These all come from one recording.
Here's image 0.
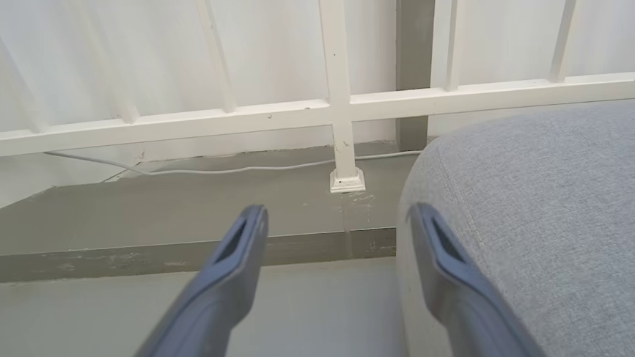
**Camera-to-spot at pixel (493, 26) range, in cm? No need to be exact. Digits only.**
79

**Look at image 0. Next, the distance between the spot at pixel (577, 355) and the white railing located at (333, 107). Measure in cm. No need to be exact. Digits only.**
54

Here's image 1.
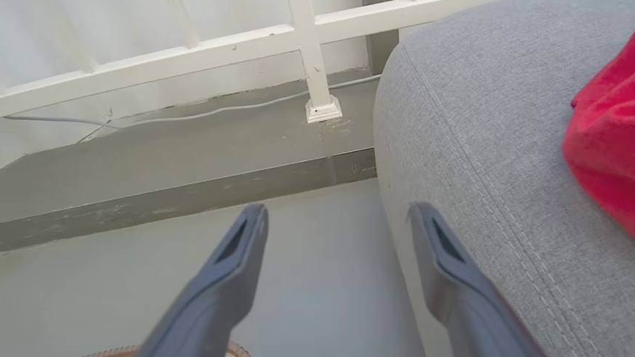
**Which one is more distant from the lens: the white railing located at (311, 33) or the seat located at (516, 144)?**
white railing

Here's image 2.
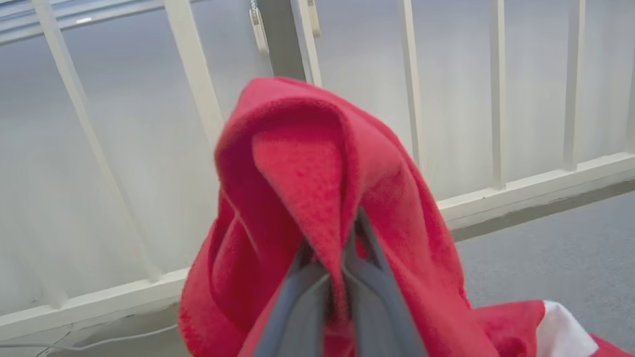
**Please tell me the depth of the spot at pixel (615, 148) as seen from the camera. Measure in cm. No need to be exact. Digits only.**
91

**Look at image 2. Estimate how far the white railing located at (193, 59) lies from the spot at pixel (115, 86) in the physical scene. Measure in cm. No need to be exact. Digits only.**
33

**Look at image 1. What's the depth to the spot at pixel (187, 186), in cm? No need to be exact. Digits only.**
67

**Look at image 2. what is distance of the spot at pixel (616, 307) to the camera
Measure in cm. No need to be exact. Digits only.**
31

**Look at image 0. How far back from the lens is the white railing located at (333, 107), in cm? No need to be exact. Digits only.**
65

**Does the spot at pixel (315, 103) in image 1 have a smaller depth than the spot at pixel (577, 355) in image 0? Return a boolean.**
false

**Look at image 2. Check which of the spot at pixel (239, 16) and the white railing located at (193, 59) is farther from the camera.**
spot at pixel (239, 16)

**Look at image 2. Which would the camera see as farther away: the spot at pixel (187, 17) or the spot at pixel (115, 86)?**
spot at pixel (115, 86)

